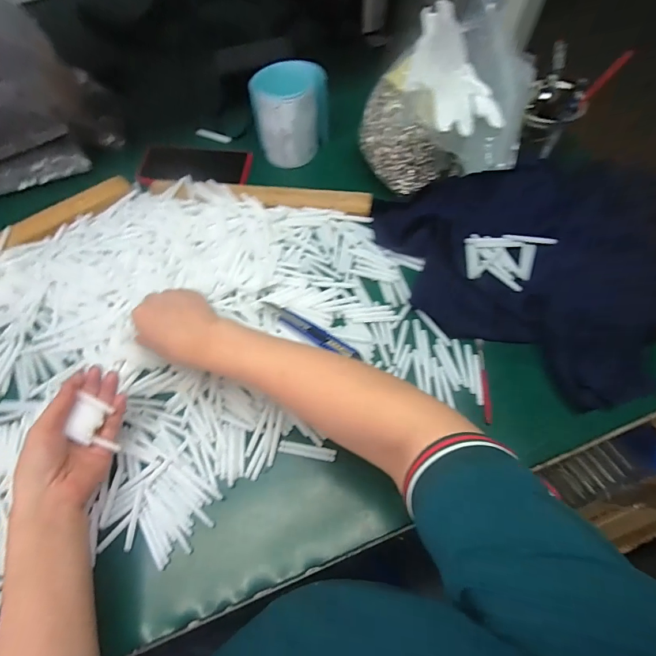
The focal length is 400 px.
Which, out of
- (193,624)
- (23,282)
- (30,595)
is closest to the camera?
(30,595)

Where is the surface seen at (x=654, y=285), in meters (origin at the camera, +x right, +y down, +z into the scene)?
(0.335, -0.042, 0.447)

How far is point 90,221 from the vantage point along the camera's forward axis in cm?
55.2

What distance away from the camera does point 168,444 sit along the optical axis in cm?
40.0

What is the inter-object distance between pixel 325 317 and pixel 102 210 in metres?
0.359

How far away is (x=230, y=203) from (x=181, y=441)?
12.90 inches

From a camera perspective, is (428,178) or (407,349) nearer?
(407,349)

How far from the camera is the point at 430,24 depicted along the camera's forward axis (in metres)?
0.531

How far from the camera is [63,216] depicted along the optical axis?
547mm

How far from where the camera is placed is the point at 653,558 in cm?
52.7

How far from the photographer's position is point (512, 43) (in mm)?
511

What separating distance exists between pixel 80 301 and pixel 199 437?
24.6 cm

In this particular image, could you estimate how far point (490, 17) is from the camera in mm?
494

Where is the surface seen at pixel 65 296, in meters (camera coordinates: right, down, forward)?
(-0.334, -0.040, 0.490)

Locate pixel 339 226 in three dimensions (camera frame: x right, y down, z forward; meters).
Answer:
(0.014, -0.134, 0.558)

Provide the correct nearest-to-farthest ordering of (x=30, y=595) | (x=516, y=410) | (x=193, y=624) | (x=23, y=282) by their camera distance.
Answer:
(x=30, y=595)
(x=193, y=624)
(x=516, y=410)
(x=23, y=282)

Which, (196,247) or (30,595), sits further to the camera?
(196,247)

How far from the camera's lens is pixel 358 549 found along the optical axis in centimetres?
36.3

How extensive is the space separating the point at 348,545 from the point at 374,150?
48.1 centimetres

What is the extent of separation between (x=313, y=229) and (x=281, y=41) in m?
0.408

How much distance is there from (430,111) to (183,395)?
0.436 meters

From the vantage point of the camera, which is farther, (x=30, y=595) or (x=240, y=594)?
(x=240, y=594)

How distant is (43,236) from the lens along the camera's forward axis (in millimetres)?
528
